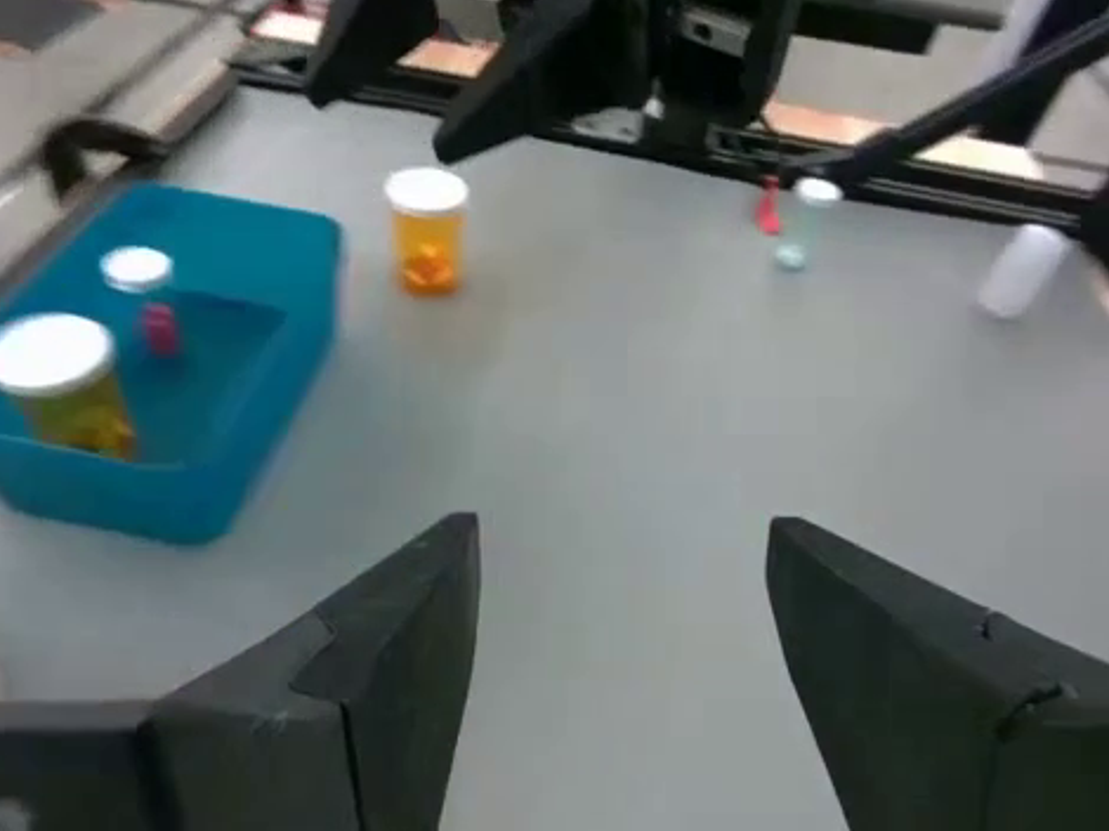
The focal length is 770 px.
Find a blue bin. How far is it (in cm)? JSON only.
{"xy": [234, 430], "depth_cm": 32.1}
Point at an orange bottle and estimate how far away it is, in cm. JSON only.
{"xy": [428, 225], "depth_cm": 45.2}
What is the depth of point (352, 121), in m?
0.612
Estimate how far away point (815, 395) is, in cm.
46.3
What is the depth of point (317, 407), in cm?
41.0
